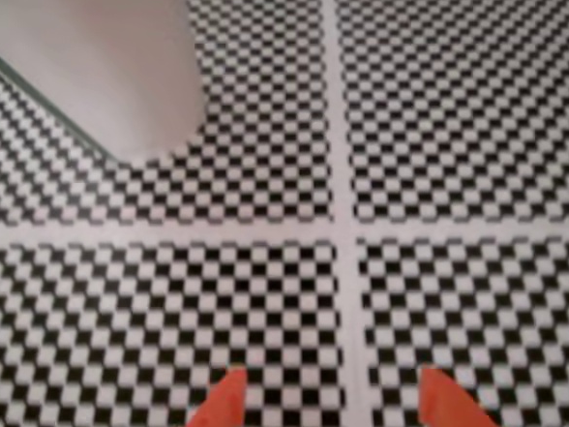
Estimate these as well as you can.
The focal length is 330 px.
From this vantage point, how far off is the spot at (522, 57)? 166 mm
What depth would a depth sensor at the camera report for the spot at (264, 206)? 139 mm
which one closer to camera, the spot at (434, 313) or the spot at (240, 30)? the spot at (434, 313)
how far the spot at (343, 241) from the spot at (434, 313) 42 mm
